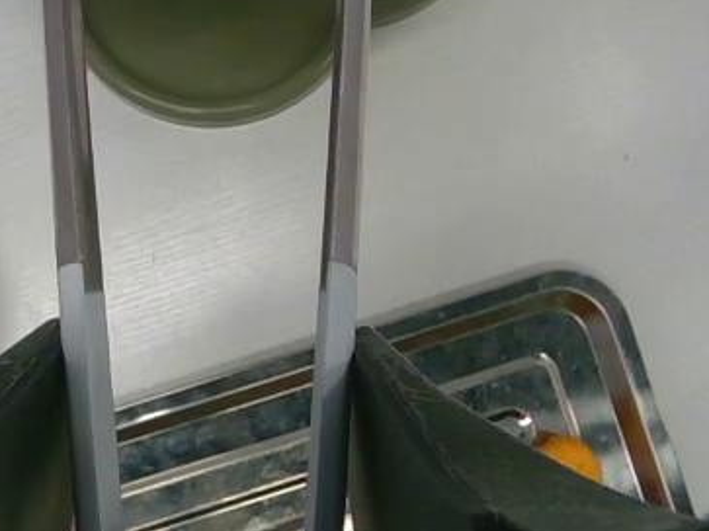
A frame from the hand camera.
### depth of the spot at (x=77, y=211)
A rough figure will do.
0.13 metres.

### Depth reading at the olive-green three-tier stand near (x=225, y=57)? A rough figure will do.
0.44 metres.

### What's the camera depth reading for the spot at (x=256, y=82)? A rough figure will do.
0.44 metres.

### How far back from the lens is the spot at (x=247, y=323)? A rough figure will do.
0.44 metres.

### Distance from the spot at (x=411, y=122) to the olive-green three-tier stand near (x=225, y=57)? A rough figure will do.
0.10 metres.

